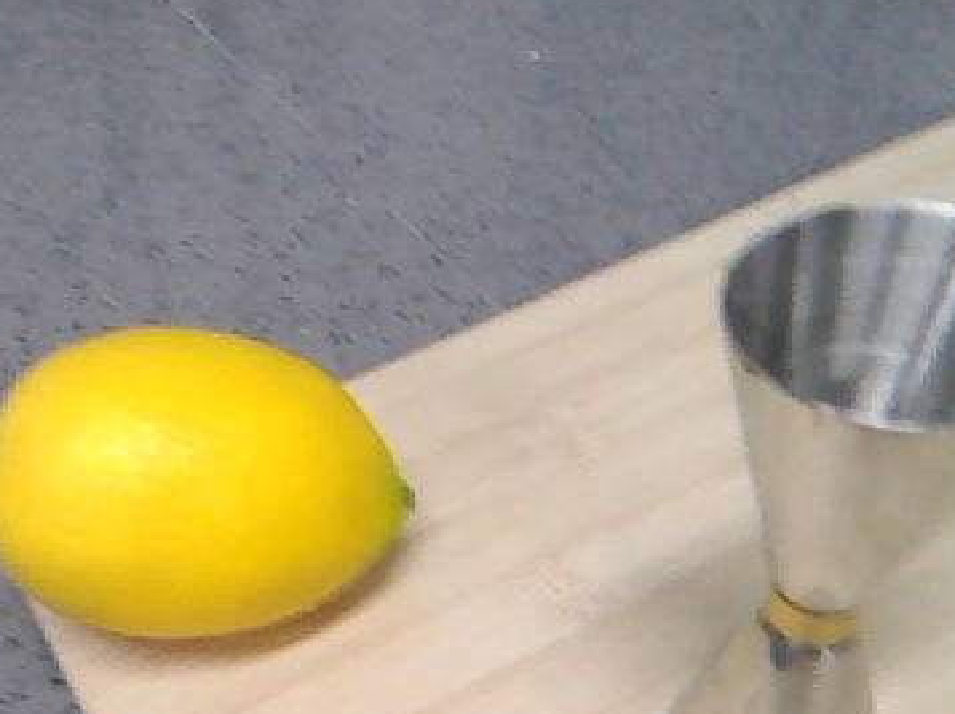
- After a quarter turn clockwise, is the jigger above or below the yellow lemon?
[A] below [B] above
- [A] below
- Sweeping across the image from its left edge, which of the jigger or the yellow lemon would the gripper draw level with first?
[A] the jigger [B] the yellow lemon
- [B] the yellow lemon
